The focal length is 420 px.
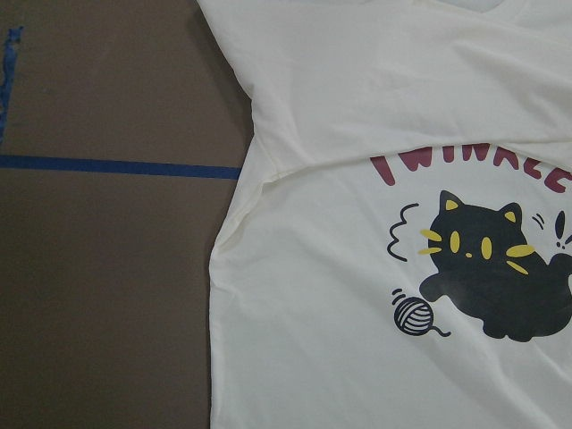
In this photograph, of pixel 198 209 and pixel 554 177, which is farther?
pixel 554 177

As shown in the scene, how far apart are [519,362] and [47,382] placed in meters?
0.361

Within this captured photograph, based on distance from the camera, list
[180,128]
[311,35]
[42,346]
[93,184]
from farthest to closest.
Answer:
[311,35] > [180,128] > [93,184] > [42,346]

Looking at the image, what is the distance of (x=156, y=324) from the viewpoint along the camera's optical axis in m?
0.302

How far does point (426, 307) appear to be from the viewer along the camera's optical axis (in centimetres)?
33.9

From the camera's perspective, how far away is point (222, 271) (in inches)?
12.51

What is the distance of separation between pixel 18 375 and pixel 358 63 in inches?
14.52

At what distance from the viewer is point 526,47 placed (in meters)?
0.431

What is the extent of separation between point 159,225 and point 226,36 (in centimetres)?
17.9

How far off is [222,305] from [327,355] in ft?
0.291

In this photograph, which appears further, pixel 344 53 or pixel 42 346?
pixel 344 53

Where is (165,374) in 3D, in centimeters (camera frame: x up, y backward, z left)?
(-11.2, -29.5, 8.6)

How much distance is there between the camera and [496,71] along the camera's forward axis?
41.5cm

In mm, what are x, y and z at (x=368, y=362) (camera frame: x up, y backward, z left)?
(-113, -323, -64)

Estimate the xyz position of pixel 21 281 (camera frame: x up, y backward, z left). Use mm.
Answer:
(-46, -292, 186)

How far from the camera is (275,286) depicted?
0.323 metres

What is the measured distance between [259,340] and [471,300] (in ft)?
0.596

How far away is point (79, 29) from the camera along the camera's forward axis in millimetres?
345

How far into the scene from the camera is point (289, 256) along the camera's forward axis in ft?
1.081

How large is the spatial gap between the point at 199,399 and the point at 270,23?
0.322 metres

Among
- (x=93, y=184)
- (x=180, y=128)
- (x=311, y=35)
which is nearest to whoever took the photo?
(x=93, y=184)

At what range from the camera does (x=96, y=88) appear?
13.20 inches
